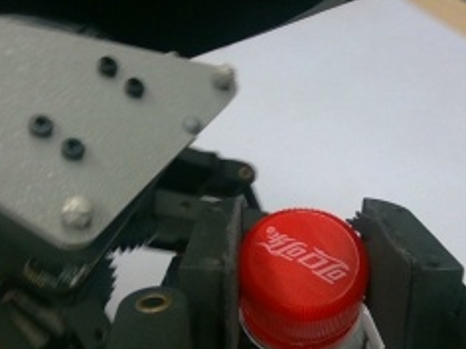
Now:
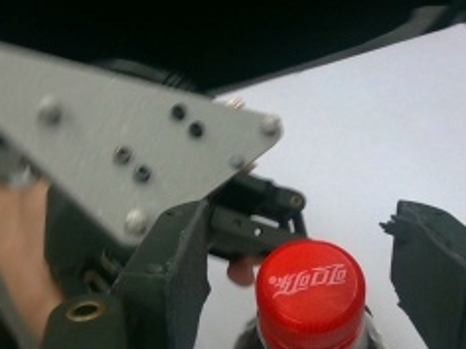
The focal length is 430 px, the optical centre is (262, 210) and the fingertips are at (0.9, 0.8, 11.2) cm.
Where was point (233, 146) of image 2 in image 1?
[185, 106]
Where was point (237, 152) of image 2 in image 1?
[191, 113]
